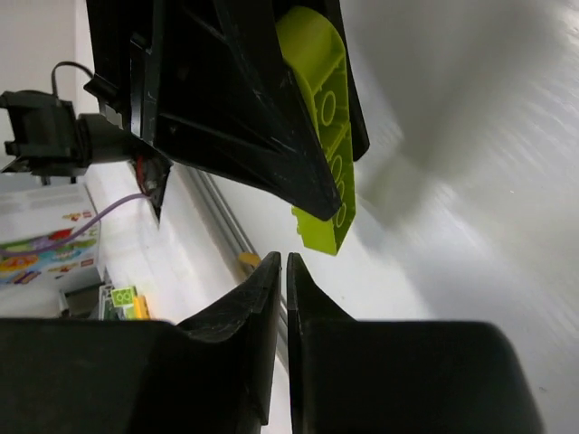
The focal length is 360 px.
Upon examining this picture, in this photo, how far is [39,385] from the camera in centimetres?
3.1

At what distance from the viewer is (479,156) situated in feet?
0.507

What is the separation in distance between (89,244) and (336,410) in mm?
901

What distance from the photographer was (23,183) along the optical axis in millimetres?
734

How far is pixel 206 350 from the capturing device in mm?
43

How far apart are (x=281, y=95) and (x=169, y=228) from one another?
0.375 meters

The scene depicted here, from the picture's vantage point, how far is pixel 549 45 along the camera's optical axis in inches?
5.05

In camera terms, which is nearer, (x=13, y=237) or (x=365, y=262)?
(x=365, y=262)

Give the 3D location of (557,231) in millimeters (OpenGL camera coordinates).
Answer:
(102, -7, -137)

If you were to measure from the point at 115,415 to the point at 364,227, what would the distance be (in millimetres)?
192

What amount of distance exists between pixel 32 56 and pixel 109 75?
648 mm

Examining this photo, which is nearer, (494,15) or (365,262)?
(494,15)

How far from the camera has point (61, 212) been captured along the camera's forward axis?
72.9 centimetres

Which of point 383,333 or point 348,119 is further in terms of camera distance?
point 348,119

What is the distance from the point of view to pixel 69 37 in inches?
23.54

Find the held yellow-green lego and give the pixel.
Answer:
(323,136)

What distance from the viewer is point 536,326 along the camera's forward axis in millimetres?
150

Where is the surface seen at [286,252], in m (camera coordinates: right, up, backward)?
(-0.009, -0.030, -0.277)
